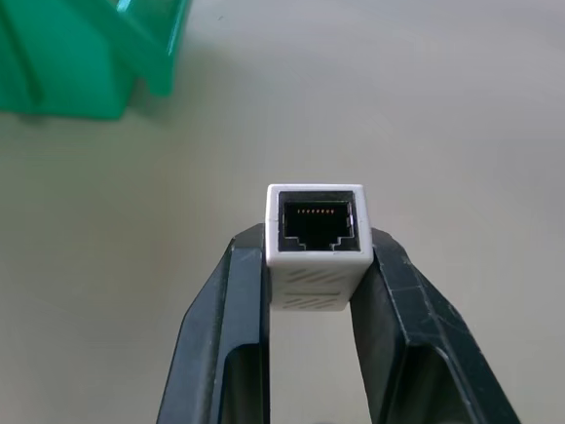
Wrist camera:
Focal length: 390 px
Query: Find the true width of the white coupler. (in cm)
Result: 2.1
